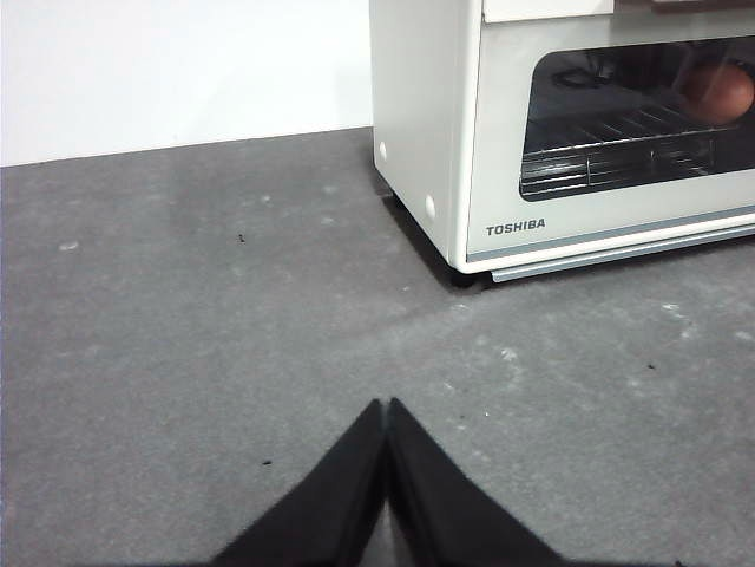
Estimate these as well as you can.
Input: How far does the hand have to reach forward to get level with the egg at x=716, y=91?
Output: around 10.0 inches
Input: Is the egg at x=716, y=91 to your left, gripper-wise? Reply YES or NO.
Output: NO
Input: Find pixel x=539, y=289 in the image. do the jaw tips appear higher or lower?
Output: lower
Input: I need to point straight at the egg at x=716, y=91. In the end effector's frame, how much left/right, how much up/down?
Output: 8.1 inches to the right / 2.6 inches up
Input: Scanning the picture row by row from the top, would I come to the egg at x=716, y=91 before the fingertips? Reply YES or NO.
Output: YES
